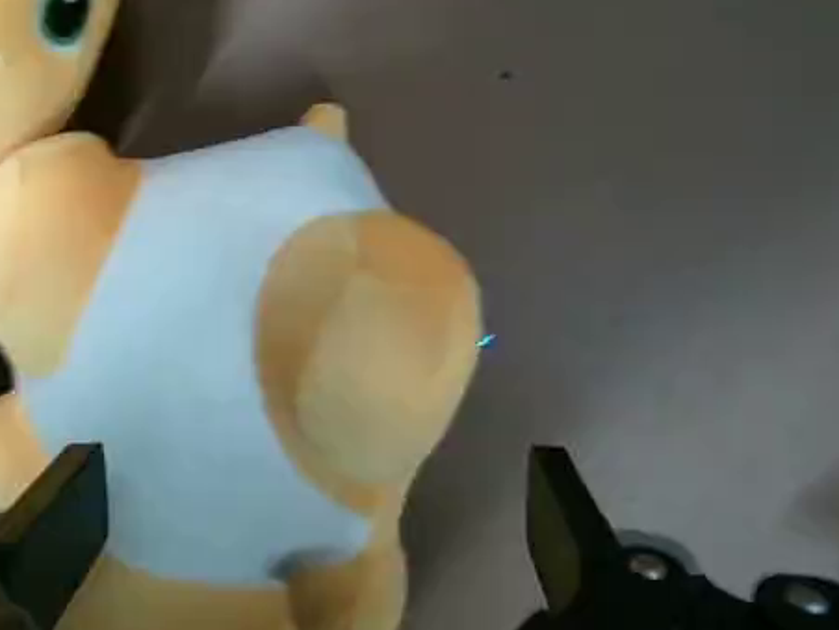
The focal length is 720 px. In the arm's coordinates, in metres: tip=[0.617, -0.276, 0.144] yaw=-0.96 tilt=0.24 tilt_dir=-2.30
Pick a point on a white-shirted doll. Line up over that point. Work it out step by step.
White-shirted doll: pixel (229, 367)
Going straight down, the gripper lands at: (321, 422)
Gap right in the picture: about -0.024 m
Gap up in the picture: about 0.002 m
Picture right, in the arm's axes = (cos(yaw), sin(yaw)) = (cos(-0.96), sin(-0.96)) = (0.574, -0.819)
Picture up, in the arm's axes = (-sin(yaw), cos(yaw)) = (0.819, 0.574)
Move = gap right * picture right + gap up * picture up = -0.024 * (0.574, -0.819) + 0.002 * (0.819, 0.574) = (-0.012, 0.021) m
Goal = tip + move = (0.617, -0.276) + (-0.012, 0.021) = (0.605, -0.255) m
Distance to move = sqrt((-0.012)^2 + 0.021^2) = 0.024 m
Lined up before moving (within 0.02 m)? 0.024 >= 0.02, so no
